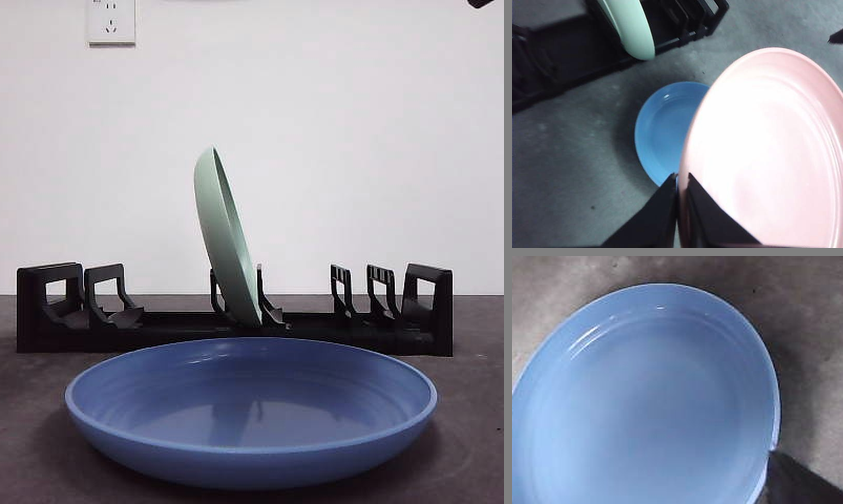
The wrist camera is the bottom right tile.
the point at (663, 419) camera distance: 0.36 m
the blue plate seen at (639, 432) depth value: 0.36 m
the point at (696, 394) depth: 0.35 m
the blue plate seen at (639, 432) to the point at (562, 473) straight line: 0.06 m
Distance (the point at (608, 484), the point at (663, 419)): 0.05 m
